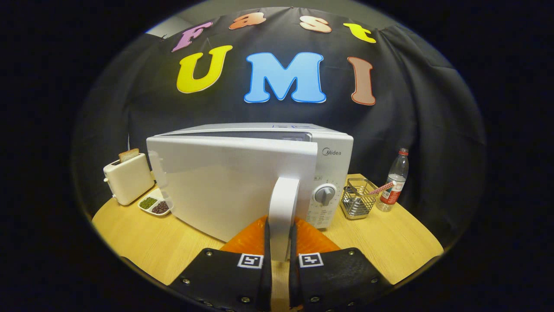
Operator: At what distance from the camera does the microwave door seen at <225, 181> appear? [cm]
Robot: 14.4 centimetres
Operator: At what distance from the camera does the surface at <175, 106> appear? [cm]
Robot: 50.9 centimetres
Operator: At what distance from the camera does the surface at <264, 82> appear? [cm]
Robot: 51.0 centimetres
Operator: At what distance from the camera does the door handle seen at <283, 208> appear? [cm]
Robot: 11.1 centimetres
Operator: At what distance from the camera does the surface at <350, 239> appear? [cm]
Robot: 24.0 centimetres
